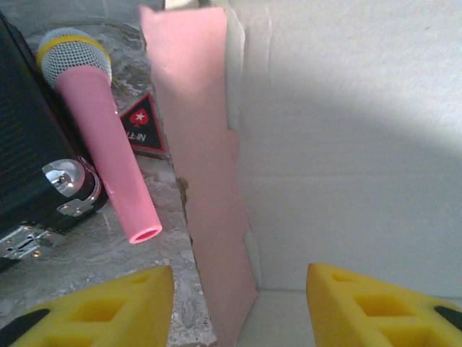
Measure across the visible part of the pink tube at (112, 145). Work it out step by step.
Physical size ≈ 13.3 cm
Endpoints: (75, 67), (155, 235)
Size in pixels = √((155 − 75)² + (235 − 67)²) = 186 px
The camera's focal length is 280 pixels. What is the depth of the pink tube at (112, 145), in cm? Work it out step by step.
Distance from the camera = focal length × physical size ÷ size in pixels = 280 × 13.3 ÷ 186 = 20.0 cm
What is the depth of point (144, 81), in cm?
25.2
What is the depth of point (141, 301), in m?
0.067
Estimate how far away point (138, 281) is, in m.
0.079
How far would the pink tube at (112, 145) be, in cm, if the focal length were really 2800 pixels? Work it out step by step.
Distance from the camera = focal length × physical size ÷ size in pixels = 2800 × 13.3 ÷ 186 = 200.2 cm
